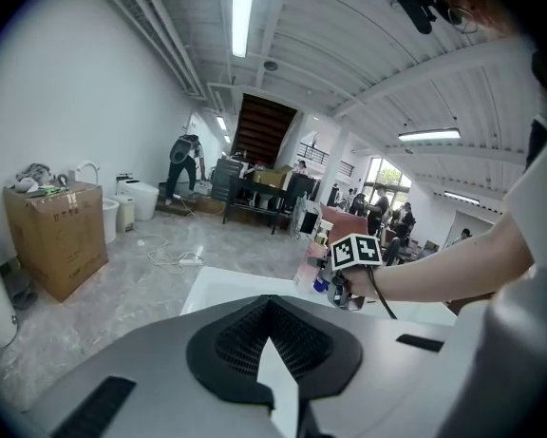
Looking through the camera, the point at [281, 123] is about 3.4 metres away.
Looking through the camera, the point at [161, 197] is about 2.4 metres away.
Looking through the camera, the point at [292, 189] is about 3.3 metres away.
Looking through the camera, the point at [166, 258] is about 1.1 metres away.
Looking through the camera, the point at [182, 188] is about 3.2 metres away.
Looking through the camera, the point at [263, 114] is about 3.2 metres away.
